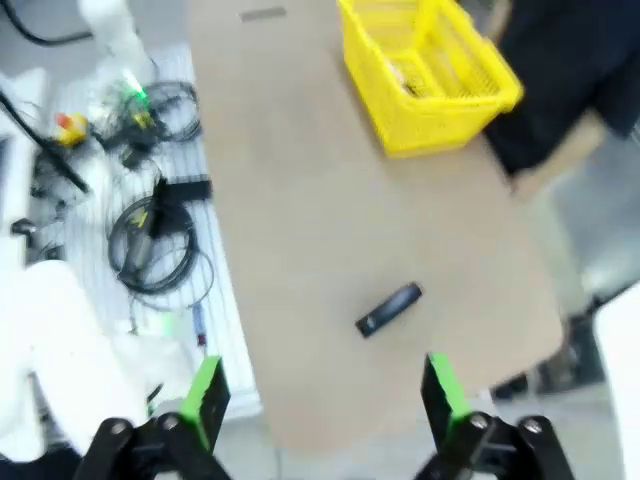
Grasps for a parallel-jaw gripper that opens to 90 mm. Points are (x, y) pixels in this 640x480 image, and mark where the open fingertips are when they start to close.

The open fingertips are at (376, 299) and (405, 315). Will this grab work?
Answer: Yes

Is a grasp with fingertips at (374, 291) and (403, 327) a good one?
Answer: Yes

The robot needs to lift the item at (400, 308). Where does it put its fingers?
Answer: [[378, 298], [396, 323]]

